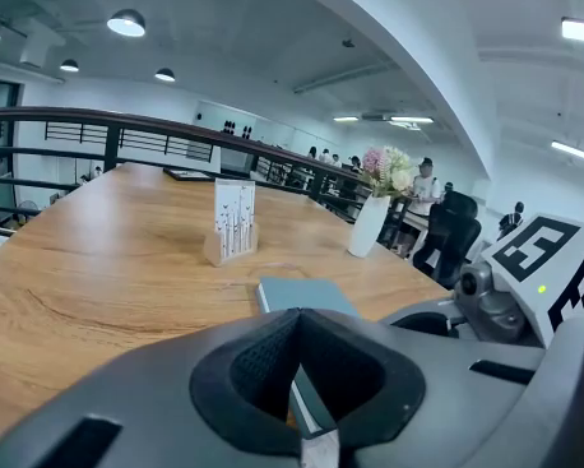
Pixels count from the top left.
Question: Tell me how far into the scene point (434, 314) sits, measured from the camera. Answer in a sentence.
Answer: The depth is 0.13 metres.

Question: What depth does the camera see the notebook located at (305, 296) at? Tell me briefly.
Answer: 0.30 metres or so.

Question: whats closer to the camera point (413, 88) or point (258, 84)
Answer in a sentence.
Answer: Point (413, 88) is closest.

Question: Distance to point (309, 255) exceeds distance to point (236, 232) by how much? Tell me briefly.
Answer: Close to 0.11 metres.

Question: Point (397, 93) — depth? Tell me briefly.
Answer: Somewhere near 3.52 metres.

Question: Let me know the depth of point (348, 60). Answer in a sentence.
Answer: It's about 2.97 metres away.

